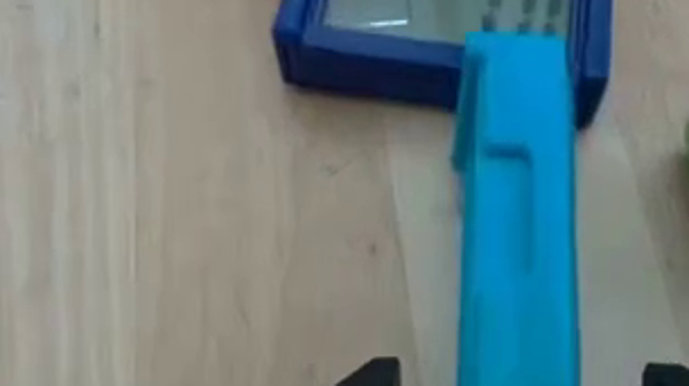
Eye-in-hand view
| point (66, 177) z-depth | 14.6cm |
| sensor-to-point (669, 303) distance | 12.4cm |
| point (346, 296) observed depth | 13.0cm |
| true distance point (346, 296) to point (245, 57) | 5.6cm |
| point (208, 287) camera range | 13.3cm |
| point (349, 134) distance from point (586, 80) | 4.6cm |
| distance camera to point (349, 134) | 14.6cm |
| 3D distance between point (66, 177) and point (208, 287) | 3.6cm |
